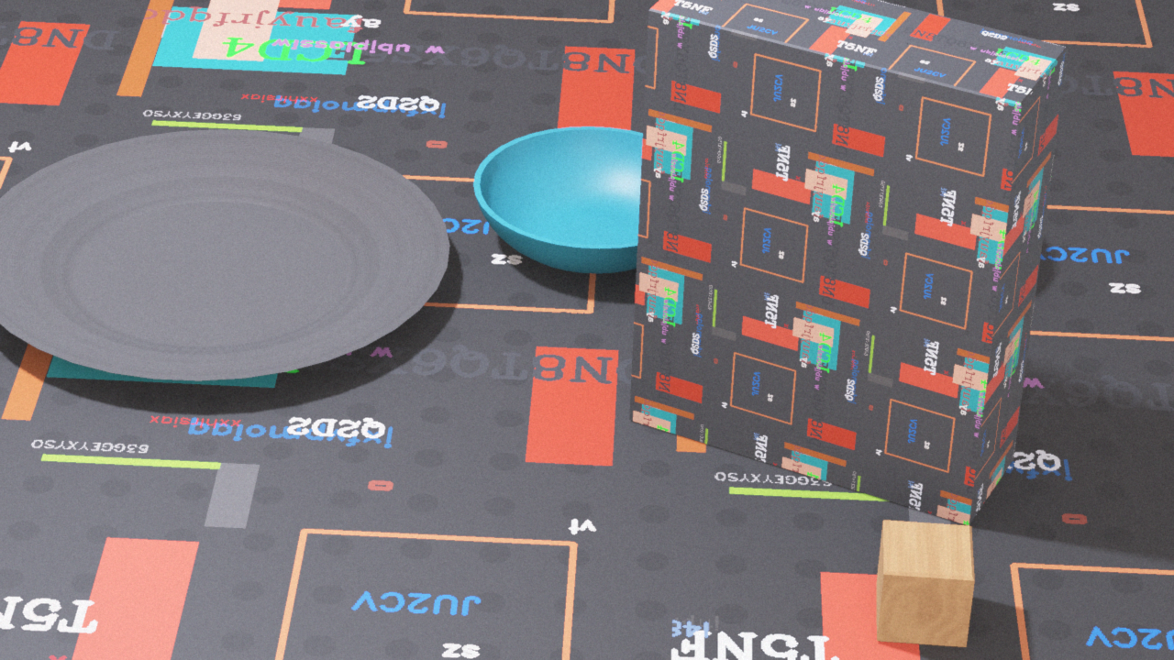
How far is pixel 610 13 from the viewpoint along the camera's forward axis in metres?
1.67

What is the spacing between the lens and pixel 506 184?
1.47 metres

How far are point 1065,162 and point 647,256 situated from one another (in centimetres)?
34.4

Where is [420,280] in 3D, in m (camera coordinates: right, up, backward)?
(-0.078, 0.023, -1.399)

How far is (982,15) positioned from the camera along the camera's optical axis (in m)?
1.68

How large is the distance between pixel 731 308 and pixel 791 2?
0.446ft

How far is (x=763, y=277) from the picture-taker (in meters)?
1.26

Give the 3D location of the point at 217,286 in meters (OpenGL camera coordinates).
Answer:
(-0.174, 0.021, -1.412)

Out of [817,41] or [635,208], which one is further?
[635,208]

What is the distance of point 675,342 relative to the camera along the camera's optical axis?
1.30 m

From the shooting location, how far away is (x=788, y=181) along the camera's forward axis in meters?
1.23

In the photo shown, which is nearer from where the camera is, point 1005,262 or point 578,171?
point 1005,262

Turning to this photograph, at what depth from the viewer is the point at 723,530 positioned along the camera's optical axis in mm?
1270

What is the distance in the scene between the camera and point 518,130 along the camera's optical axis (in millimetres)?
1554

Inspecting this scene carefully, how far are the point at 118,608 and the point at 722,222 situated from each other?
0.30 m

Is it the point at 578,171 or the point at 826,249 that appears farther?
the point at 578,171

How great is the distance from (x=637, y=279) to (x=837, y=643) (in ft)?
0.62
